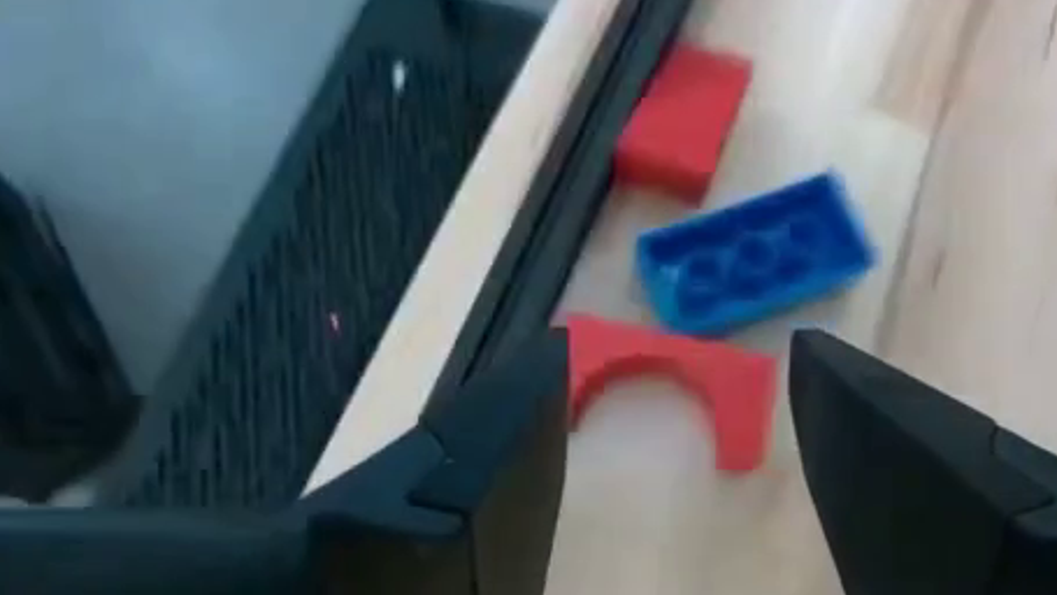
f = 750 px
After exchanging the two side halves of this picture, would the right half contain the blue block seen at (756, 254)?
No.
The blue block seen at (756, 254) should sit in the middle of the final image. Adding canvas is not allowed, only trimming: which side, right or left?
Left.
